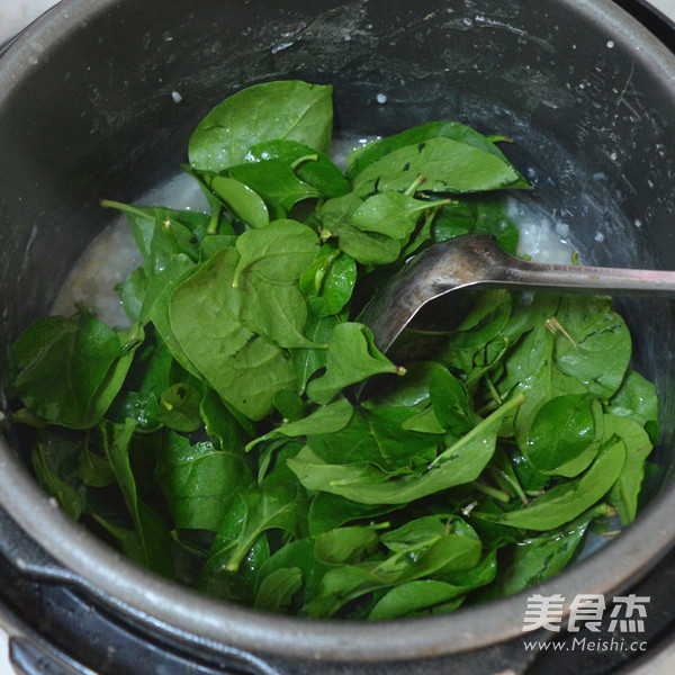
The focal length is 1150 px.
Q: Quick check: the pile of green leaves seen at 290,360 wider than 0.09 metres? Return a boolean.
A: True
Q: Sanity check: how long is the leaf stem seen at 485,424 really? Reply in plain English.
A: 0.037 metres or so.
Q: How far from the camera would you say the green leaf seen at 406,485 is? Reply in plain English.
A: The depth is 0.350 metres.
